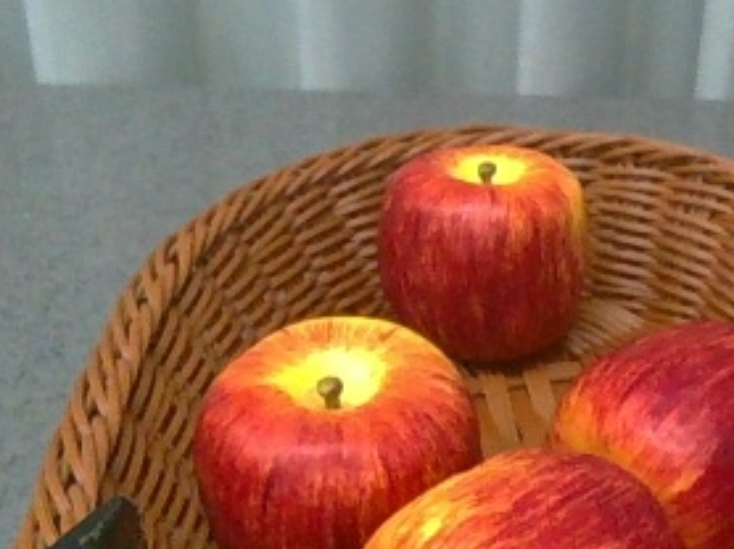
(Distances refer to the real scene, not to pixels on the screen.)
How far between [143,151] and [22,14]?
0.178 m

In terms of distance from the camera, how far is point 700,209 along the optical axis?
0.369m

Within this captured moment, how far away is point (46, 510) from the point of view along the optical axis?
0.232 meters

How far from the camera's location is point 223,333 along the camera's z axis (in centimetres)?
33.7

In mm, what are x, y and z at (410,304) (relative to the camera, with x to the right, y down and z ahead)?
(15, 10, 344)

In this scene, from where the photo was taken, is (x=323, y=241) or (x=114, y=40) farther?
(x=114, y=40)

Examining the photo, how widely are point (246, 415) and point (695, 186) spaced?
202 millimetres

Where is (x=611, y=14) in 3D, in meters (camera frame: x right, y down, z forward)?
(0.148, -0.158, 0.629)

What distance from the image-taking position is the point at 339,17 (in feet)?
2.068

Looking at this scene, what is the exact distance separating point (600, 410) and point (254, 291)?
14.4 cm

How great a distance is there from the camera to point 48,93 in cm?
65.7

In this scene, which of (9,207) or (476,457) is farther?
(9,207)

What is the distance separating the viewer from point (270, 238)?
36.6 cm

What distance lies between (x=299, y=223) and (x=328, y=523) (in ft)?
0.526

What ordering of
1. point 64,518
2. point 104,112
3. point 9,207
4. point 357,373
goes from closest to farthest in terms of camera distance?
point 64,518
point 357,373
point 9,207
point 104,112

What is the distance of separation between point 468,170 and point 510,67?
1.070 feet

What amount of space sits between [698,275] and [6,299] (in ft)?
0.891

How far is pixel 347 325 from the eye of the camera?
266 mm

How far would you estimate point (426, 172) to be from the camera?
34.2 centimetres

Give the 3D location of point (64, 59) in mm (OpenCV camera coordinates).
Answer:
(-182, -131, 663)

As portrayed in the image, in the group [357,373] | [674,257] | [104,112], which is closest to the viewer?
[357,373]

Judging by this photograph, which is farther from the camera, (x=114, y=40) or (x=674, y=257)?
(x=114, y=40)

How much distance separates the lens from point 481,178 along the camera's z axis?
338 mm
